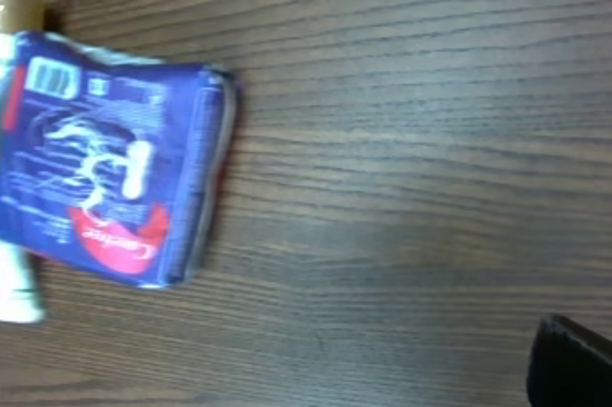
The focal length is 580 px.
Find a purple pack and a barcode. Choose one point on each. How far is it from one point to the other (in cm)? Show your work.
Purple pack: at (118, 118), depth ≈ 31.4 cm
Barcode: at (50, 75), depth ≈ 32.9 cm
Offset in the image plane ≈ 4.9 cm
Depth offset = 32.9 − 31.4 = 1.5 cm
Straight-line distance = √(offset in the image plane² + depth offset²) = √(4.9² + 1.5²) = 5.1 cm
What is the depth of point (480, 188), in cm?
31.6
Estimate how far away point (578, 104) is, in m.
0.304
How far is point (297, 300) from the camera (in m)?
0.342
